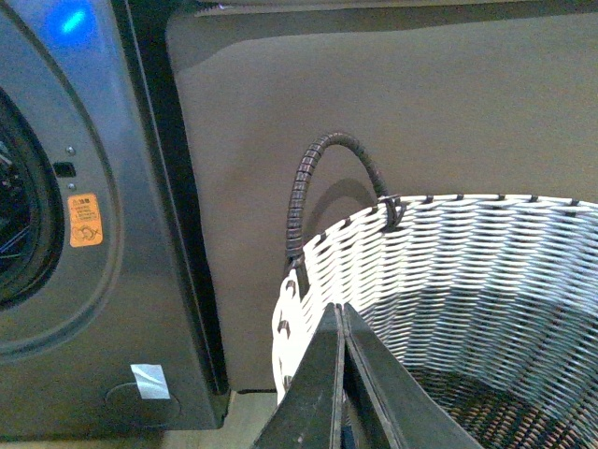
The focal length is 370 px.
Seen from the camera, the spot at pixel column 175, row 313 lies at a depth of 18 inches.
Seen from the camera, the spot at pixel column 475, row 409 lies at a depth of 20 inches.
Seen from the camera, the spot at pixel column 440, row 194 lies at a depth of 16 inches.
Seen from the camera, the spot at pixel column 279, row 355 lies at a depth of 8 inches.
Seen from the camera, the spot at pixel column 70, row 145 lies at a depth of 14 inches.
